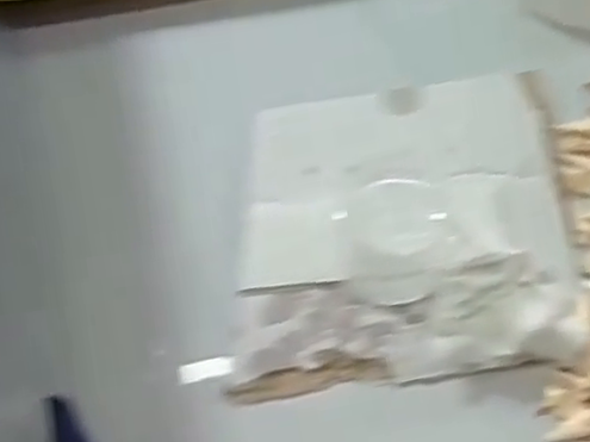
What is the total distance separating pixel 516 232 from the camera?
24.3 cm

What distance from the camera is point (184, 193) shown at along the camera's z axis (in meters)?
0.26

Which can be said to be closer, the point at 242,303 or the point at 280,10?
the point at 242,303

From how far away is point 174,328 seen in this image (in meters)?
0.24

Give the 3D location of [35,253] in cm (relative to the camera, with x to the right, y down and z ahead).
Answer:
(-7.6, 0.9, 25.2)

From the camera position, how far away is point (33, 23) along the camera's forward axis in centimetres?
27.7

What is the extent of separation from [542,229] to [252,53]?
106mm

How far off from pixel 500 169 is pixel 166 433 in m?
0.12

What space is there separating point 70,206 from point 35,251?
0.02 m

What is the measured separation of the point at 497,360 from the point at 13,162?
156 millimetres

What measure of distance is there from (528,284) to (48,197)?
0.14 meters

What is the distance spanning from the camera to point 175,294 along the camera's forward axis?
0.25 meters

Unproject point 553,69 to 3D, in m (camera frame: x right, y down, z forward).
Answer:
(0.082, -0.048, 0.261)

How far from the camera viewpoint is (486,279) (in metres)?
0.23

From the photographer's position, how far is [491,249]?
0.24m

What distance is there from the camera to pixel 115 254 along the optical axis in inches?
9.96

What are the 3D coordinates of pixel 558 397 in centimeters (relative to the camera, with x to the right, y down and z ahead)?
(7.3, 4.9, 23.0)

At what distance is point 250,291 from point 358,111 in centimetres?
6.5

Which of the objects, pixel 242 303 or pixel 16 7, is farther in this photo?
pixel 16 7

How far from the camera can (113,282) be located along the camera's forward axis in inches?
9.82
